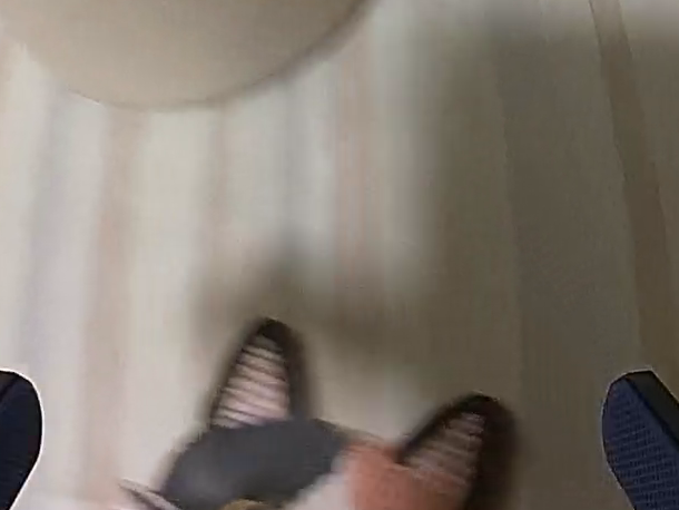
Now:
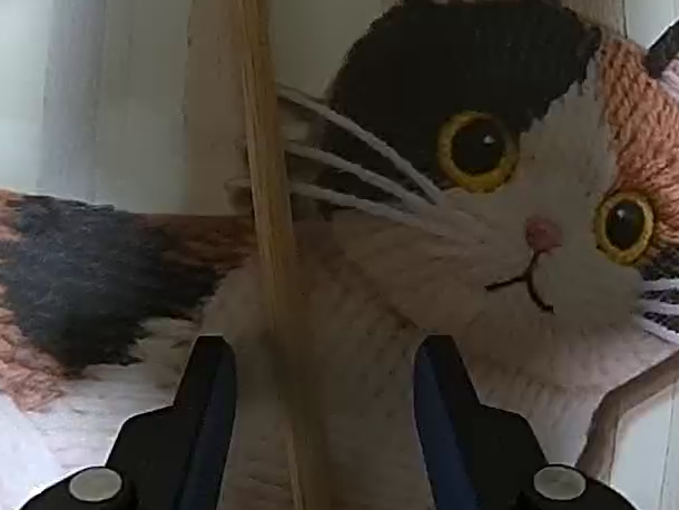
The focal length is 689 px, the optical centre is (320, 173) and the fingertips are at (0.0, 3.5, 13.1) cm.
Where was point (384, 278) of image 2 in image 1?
out of view
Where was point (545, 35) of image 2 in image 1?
[302, 441]
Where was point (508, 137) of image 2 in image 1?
out of view
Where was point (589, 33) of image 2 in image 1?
[336, 437]
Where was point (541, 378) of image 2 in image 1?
out of view
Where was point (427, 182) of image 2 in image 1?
out of view
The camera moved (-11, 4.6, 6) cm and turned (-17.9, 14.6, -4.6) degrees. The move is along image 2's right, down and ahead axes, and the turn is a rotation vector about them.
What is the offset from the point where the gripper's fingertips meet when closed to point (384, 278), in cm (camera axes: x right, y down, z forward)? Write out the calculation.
Same point in image 1: out of view, so can't triangulate
Depth ≈ 13.7 cm
Right of the camera = (x − centre x) × depth ÷ focal length = (384 − 320) × 13.7 ÷ 689 = 1.3 cm
Down from the camera = (y − centre y) × depth ÷ focal length = (278 − 173) × 13.7 ÷ 689 = 2.1 cm
Offset = (right, down, depth) − fingertips = (1.3, 2.1, 13.7) − (0.0, 3.5, 13.1) = (1.3, -1.4, 0.6) cm
Between the fingers? maybe
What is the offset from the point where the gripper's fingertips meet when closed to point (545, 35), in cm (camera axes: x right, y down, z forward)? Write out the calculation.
Same point in image 1: (302, 441)
Lens distortion: noticeable, but triangulation still works here
Without the rotation = (302, 441) rotated by (17.9, -14.6, 4.6) degrees = (115, 209)
Parallax in x = 115 − 545 = -430 px
Pixels from centre = 115 − 320 = -205 px
Depth = (focal length × move right − pixels from centre × move ahead) ÷ parallax = (689 × (-11) − (-205) × 6) ÷ (-430) = (-7579 − (-1230)) ÷ (-430) = -6349 ÷ (-430) = 14.8 cm
Right of the camera ≈ 5.1 cm
Down from the camera ≈ -3.1 cm
Offset = (right, down, depth) − fingertips = (5.1, -3.1, 14.8) − (0.0, 3.5, 13.1) = (5.1, -6.6, 1.7) cm
Between the fingers? no
